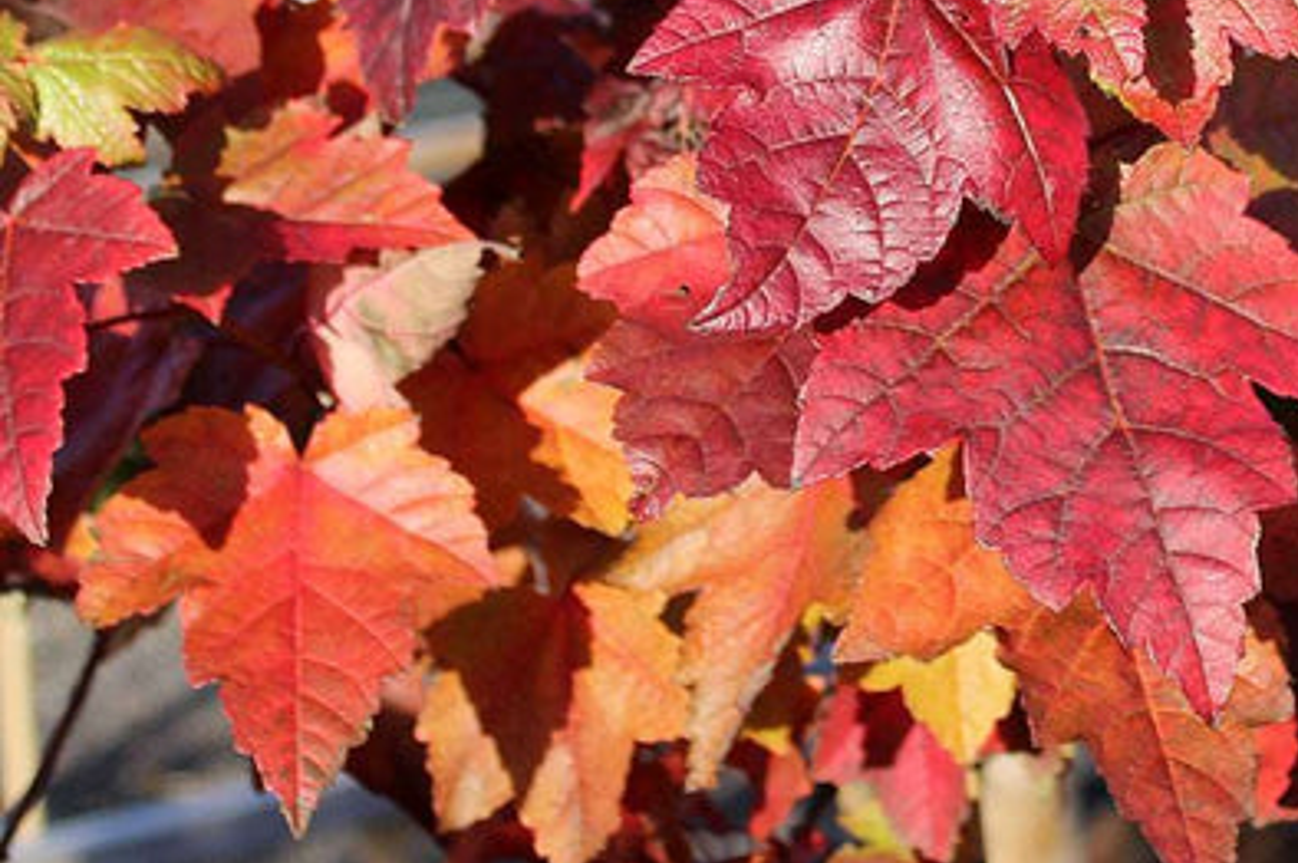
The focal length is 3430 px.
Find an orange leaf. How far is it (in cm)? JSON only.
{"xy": [291, 571], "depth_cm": 58.1}
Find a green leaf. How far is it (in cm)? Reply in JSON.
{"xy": [110, 87], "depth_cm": 59.1}
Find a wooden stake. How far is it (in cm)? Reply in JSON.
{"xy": [1029, 825], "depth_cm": 67.7}
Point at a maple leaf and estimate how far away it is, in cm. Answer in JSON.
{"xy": [1105, 410], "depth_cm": 52.9}
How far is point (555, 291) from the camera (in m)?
0.621
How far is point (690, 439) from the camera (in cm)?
54.2
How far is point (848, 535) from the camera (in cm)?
59.9
